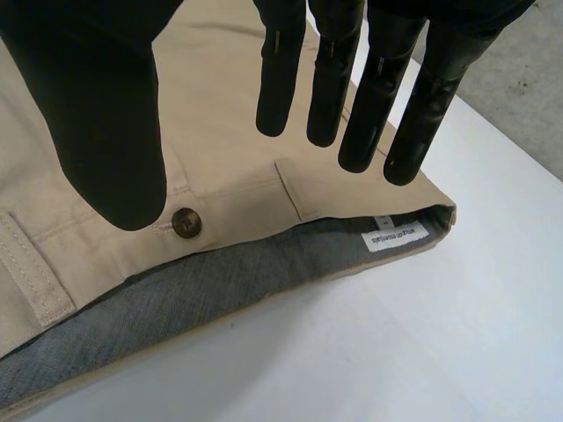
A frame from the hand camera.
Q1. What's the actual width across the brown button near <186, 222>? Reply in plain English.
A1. A grasp on the brown button near <186, 222> requires a jaw opening of about 0.018 meters.

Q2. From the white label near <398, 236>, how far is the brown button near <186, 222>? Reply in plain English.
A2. The direct distance between the white label near <398, 236> and the brown button near <186, 222> works out to 0.173 meters.

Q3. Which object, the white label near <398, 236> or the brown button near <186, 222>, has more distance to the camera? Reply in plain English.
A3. Out of the white label near <398, 236> and the brown button near <186, 222>, the one further from the camera is the white label.

